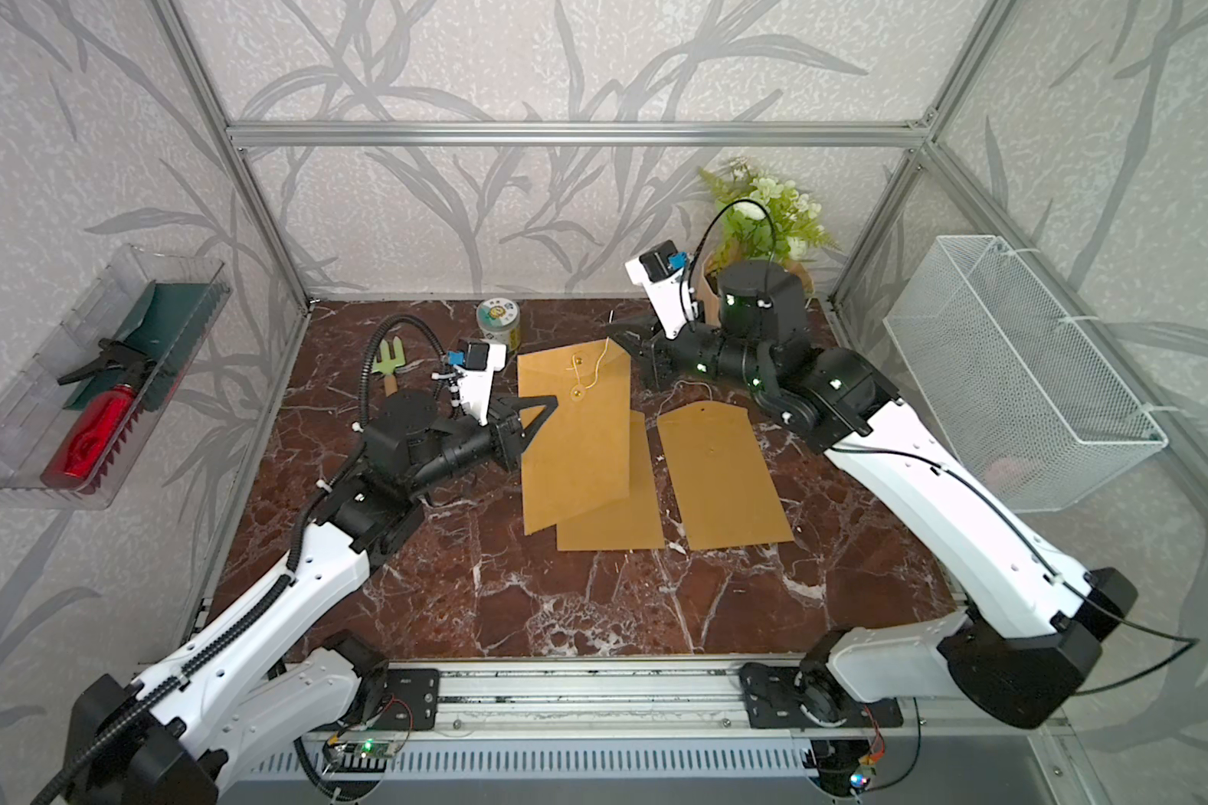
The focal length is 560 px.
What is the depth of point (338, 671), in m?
0.625
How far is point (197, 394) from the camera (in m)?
0.923
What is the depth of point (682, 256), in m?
0.541
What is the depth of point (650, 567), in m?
0.863
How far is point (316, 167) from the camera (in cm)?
102.5
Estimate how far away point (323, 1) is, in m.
0.822
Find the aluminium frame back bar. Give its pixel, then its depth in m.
(863, 134), 0.955 m
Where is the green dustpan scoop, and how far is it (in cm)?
(146, 358), 67.8 cm
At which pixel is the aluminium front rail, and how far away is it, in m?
(515, 701), 0.764 m
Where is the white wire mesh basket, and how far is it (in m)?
(1045, 425), 0.622 m
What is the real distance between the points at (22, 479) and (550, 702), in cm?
68.2
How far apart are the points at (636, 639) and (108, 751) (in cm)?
61.5
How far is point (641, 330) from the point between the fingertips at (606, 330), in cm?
7.6
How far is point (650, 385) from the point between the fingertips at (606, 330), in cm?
10.6
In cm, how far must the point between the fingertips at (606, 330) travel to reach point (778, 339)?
22.3
